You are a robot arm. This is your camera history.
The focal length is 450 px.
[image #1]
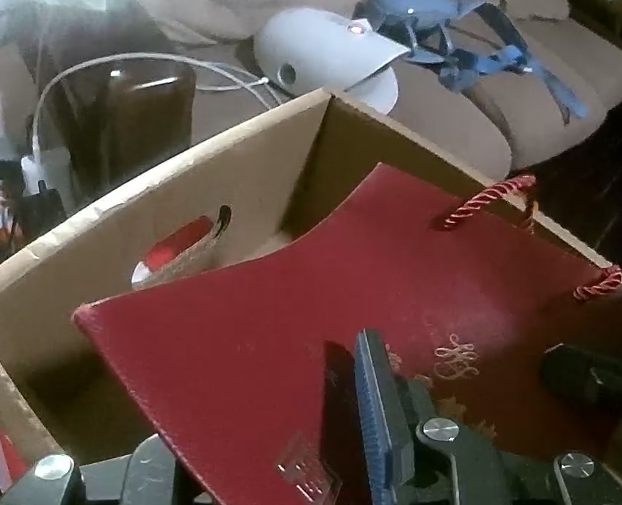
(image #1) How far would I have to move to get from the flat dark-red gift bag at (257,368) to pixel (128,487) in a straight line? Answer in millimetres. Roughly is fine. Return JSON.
{"value_mm": 49}
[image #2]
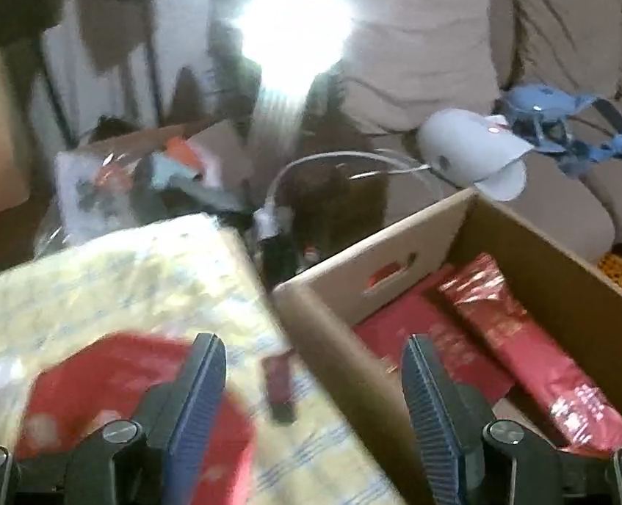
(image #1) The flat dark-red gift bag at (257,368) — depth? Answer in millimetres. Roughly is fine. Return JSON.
{"value_mm": 111}
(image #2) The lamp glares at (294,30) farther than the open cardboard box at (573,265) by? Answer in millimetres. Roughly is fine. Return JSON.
{"value_mm": 201}
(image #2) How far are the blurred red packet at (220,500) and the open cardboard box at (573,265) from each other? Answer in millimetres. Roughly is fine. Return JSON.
{"value_mm": 359}
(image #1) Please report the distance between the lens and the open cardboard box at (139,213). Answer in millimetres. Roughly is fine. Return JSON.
{"value_mm": 188}
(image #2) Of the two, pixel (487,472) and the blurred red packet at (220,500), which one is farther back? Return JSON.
{"value": "blurred red packet at (220,500)"}
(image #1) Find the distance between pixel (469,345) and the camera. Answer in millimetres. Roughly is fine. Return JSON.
{"value_mm": 152}
